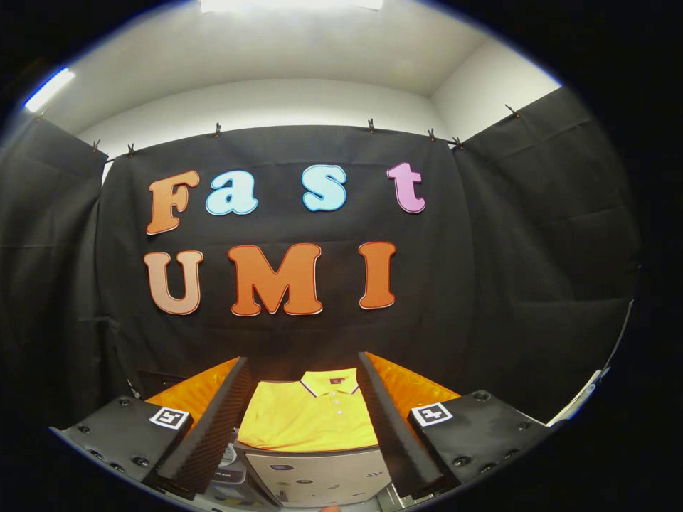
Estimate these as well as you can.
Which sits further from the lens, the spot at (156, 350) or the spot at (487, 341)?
spot at (487, 341)
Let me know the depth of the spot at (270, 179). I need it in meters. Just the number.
0.936
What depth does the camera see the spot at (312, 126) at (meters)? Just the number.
1.014
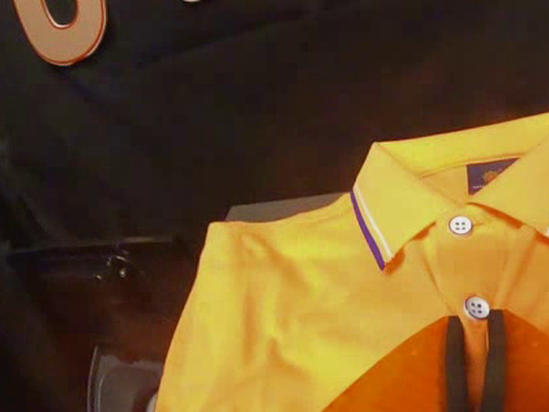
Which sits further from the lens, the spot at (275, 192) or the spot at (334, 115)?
spot at (275, 192)
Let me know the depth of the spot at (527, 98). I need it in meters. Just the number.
0.519
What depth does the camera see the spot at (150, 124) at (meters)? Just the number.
0.780
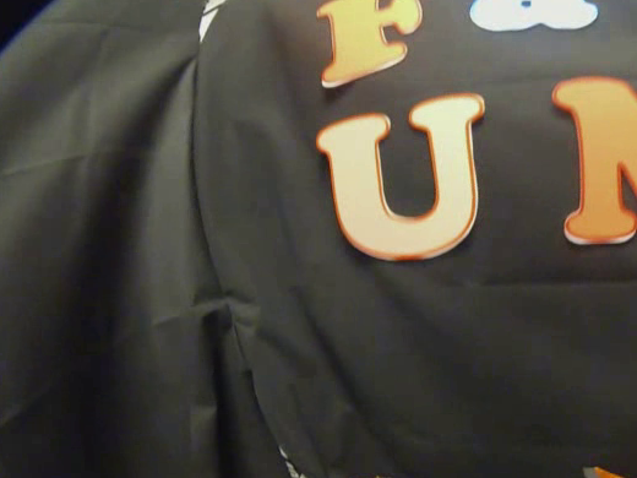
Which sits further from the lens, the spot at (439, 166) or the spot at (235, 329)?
spot at (235, 329)
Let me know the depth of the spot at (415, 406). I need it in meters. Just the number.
0.682
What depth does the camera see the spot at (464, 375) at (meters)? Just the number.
0.626
